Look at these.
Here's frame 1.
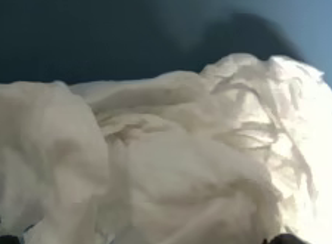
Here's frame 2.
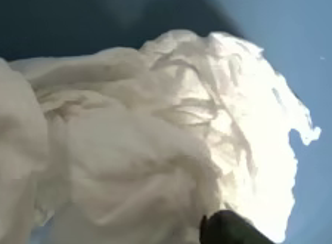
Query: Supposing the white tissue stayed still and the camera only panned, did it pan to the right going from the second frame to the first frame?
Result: No
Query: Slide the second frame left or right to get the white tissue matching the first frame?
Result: Right
